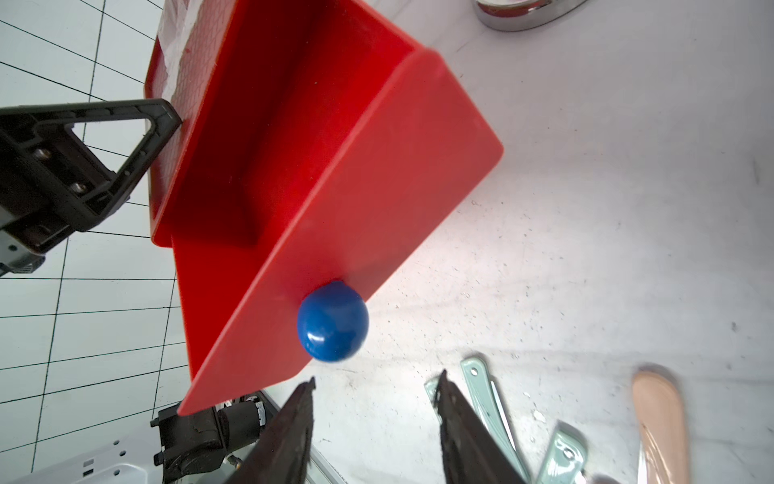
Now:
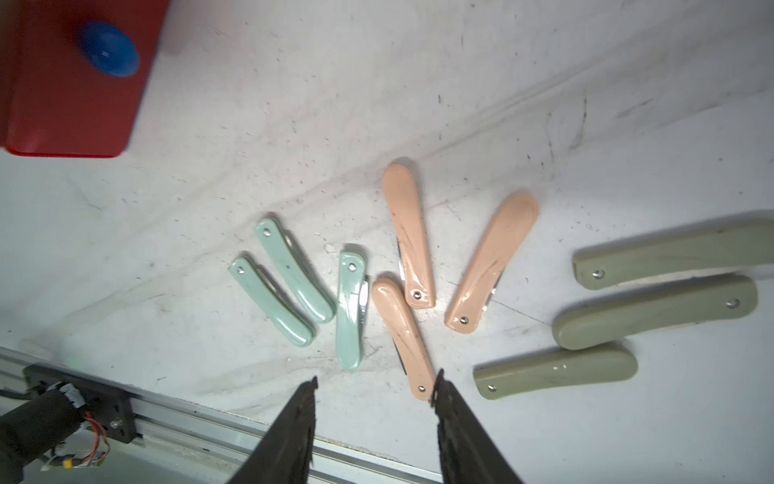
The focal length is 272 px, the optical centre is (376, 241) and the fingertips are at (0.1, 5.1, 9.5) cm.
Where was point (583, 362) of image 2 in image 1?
out of view
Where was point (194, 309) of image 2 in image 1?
[376, 398]
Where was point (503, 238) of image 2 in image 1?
out of view
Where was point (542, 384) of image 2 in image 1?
out of view
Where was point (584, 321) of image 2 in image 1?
out of view
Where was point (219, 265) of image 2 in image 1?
[413, 374]
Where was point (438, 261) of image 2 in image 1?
out of view
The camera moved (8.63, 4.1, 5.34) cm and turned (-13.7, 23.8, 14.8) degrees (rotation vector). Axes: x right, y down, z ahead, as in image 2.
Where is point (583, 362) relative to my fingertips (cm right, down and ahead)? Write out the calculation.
Same point in image 1: out of view, so can't triangulate
Depth by eye ≈ 17.7 cm
Right of the camera ≈ 13.5 cm
Down from the camera ≈ 7.3 cm
From the fingertips = (right, down, depth) - fingertips = (13.5, 7.3, 17.7) - (0.1, 5.1, 9.5) = (13.4, 2.2, 8.2) cm
If I closed now, would that point be between the fingertips? no
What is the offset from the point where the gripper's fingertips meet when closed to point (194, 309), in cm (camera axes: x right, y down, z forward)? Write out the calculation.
Same point in image 1: (376, 398)
Lens distortion: small
Without the rotation = (376, 398) rotated by (13.7, -23.8, -14.8) degrees = (295, 336)
Shift in x = 295 - 194 = 101 px
Pixels from centre = 295 - 376 = -81 px
Depth = (focal length × move right - pixels from centre × move ahead) / shift = (272 × 8.63 - (-81) × 5.34) / 101 = (2347.36 - (-432.54)) / 101 = 2779.9 / 101 = 27.5 cm
Right of the camera ≈ -18.5 cm
Down from the camera ≈ 6.4 cm
From the fingertips = (right, down, depth) - fingertips = (-18.5, 6.4, 27.5) - (0.1, 5.1, 9.5) = (-18.6, 1.3, 18.0) cm
If I closed now, would that point be between the fingertips? no
